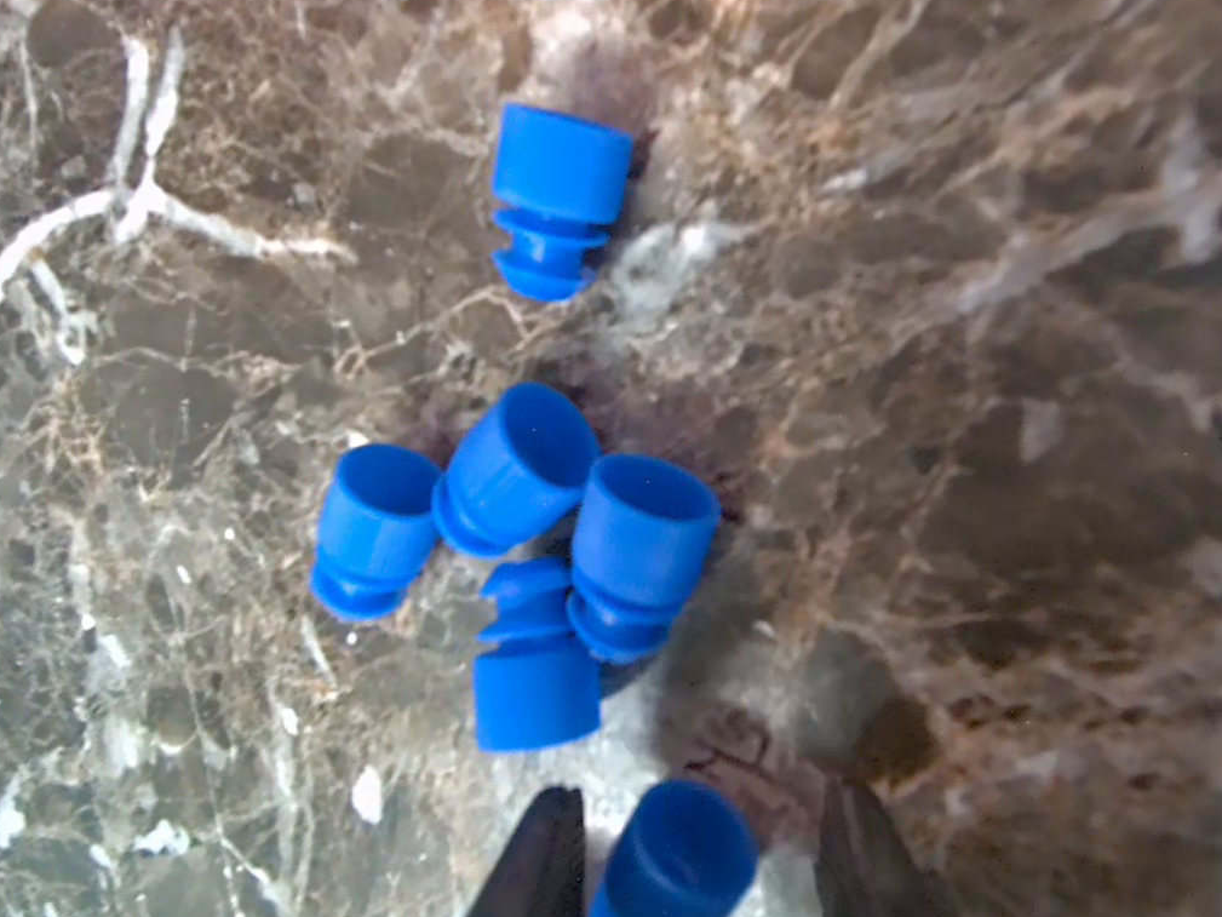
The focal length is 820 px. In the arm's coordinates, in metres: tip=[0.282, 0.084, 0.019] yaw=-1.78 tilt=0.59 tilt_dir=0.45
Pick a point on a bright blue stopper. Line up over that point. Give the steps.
Bright blue stopper: pixel (681, 867)
Going straight down, the gripper lands at: (694, 825)
Error right in the picture ≈ 0.001 m
Error up in the picture ≈ -0.003 m
Picture right, in the arm's axes = (cos(yaw), sin(yaw)) = (cos(-1.78), sin(-1.78)) = (-0.208, -0.978)
Picture up, in the arm's axes = (-sin(yaw), cos(yaw)) = (0.978, -0.208)
Move = error right × picture right + error up × picture up = 0.001 × (-0.208, -0.978) + (-0.003) × (0.978, -0.208) = (-0.003, 0.000) m
Target = tip + move = (0.282, 0.084) + (-0.003, 0.000) = (0.279, 0.084) m
Length of the move = √((-0.003)² + 0.000²) = 0.003 m
Lined up before moving (within 0.02 m)? 0.003 < 0.02, so yes
